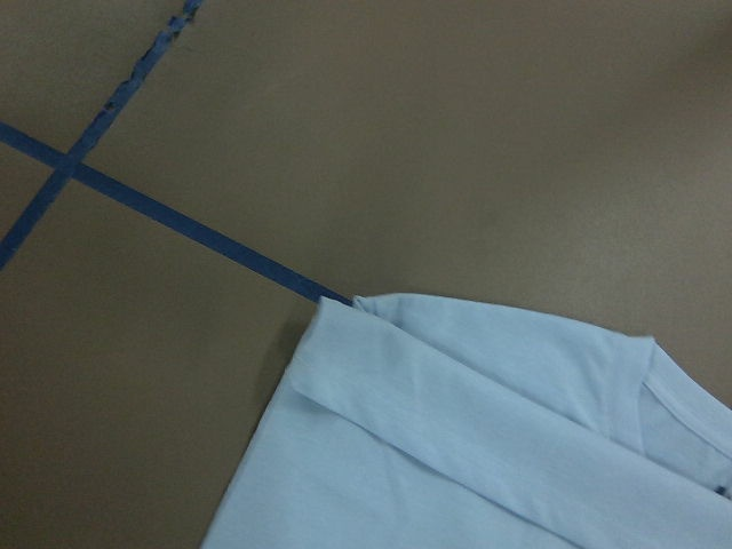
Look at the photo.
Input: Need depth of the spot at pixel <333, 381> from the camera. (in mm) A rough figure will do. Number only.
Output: 274
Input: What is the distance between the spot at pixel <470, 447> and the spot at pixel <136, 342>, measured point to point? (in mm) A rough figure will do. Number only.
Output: 180
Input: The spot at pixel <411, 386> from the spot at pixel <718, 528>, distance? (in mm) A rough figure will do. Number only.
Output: 181
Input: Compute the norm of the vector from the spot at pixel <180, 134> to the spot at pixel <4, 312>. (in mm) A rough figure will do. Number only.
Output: 131
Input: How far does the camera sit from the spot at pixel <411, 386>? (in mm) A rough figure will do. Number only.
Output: 278
